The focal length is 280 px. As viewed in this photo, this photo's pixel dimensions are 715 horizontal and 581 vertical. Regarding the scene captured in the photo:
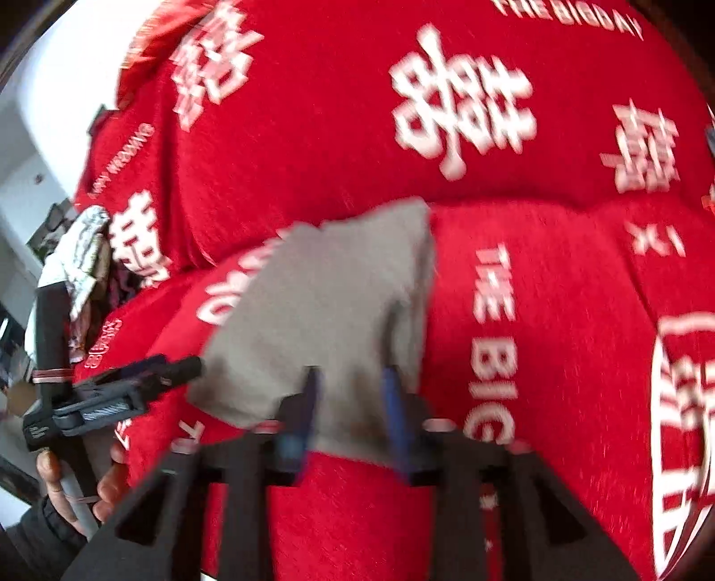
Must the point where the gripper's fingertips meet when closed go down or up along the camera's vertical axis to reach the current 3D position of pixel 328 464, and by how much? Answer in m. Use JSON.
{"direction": "down", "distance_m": 0.078}

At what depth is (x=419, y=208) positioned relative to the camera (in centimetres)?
29.5

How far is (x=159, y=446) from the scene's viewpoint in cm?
24.1

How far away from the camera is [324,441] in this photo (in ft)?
0.595

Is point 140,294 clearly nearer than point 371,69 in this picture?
No

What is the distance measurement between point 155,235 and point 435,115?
0.684 metres

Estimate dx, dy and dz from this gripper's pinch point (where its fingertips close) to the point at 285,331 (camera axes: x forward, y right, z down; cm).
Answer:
(11.1, -5.9, -1.3)

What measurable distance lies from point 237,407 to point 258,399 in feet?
0.072

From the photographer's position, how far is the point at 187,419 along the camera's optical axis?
24.9 cm

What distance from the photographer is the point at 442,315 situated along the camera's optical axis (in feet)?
0.760

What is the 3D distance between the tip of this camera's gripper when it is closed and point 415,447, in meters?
0.060

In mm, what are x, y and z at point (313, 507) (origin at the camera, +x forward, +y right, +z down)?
(153, -26, 142)

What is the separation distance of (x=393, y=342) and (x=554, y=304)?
14.9cm

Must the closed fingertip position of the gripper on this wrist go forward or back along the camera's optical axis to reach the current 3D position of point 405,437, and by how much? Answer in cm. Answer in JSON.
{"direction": "back", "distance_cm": 5.3}

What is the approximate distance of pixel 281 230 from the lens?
0.479 m

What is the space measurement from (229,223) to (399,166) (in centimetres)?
33.9

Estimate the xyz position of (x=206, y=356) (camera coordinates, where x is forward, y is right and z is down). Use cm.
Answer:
(24.1, -14.2, 5.1)

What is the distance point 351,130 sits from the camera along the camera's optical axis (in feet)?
1.032

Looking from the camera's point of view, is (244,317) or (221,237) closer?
(244,317)

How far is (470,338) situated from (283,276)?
0.676 feet

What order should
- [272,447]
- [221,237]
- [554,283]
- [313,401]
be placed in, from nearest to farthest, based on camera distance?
[272,447]
[313,401]
[554,283]
[221,237]

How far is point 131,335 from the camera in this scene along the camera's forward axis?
0.503m

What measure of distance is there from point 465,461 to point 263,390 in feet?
0.554

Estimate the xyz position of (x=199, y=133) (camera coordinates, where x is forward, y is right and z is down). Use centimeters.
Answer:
(37.8, -28.1, -31.7)

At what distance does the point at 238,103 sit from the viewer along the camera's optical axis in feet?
1.078

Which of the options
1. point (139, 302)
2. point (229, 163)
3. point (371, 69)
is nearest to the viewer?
point (371, 69)

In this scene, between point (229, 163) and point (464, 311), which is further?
point (229, 163)
